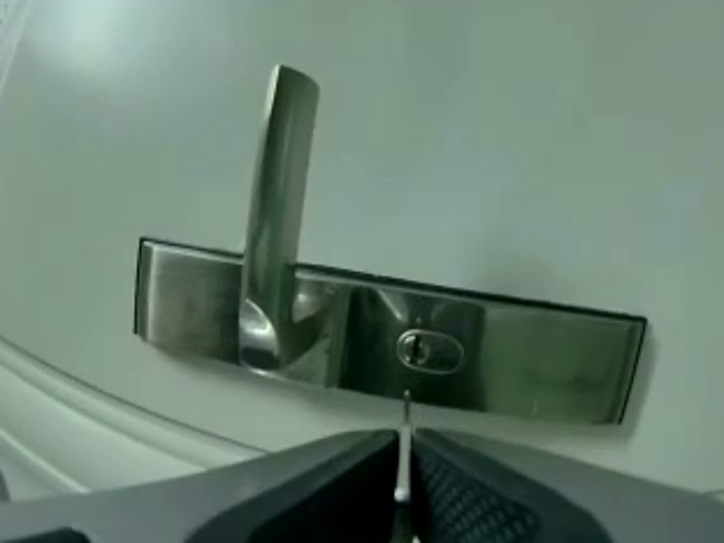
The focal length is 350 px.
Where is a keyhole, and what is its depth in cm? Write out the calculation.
Position in the image: (428, 351)
Edges: (395, 348), (461, 356)
Span in pixels = √((461 − 395)² + (356 − 348)²) = 66 px
True span ≈ 3.7 cm
Depth = focal length × true span / span in pixels = 350 × 3.7 / 66 = 19.6 cm
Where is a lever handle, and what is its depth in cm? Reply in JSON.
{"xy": [277, 203], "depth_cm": 13.7}
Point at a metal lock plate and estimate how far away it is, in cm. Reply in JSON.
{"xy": [560, 360], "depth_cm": 18.6}
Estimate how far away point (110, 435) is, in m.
0.21
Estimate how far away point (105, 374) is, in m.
0.22
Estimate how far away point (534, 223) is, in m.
0.19
